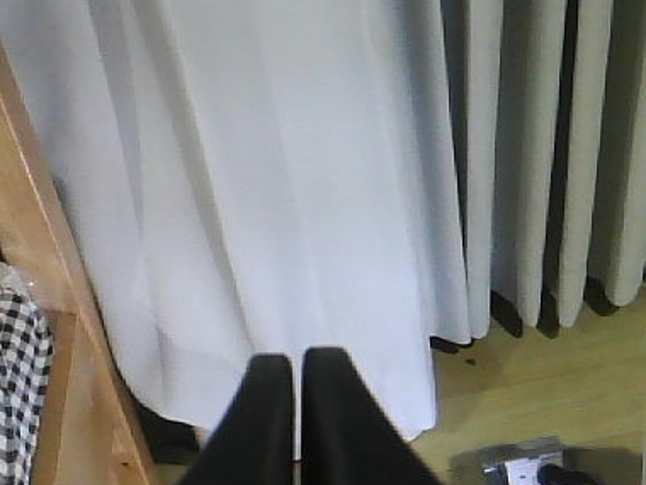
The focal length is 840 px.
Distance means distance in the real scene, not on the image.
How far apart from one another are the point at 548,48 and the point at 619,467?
594 millimetres

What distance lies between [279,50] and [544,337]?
2.453ft

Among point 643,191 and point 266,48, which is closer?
point 266,48

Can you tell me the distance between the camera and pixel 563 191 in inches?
49.35

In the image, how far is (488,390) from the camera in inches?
53.35

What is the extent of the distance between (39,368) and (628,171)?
871mm

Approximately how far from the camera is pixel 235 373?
3.549ft

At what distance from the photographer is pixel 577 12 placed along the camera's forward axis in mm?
1082

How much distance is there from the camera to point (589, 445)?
125.7cm

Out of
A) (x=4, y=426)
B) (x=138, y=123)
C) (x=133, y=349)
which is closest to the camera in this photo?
(x=4, y=426)

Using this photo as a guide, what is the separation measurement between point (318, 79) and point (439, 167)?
289 mm

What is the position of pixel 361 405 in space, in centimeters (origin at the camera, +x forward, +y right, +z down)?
(10.0, 0.4, 1.9)

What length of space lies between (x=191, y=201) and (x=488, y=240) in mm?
498

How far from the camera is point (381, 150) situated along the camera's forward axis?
100.3cm

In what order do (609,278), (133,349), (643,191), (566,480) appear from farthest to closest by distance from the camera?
(609,278) > (643,191) > (566,480) > (133,349)

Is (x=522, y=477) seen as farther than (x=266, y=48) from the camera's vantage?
Yes

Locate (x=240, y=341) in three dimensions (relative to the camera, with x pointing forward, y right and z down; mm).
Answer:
(1068, -104, 125)

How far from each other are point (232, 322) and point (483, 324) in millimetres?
497

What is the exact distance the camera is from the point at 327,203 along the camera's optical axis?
3.379 feet

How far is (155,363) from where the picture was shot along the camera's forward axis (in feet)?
3.474

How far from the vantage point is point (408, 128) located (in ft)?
3.623

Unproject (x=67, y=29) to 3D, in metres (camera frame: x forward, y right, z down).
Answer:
(0.908, -0.281, -0.234)

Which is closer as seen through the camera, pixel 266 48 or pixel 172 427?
pixel 266 48
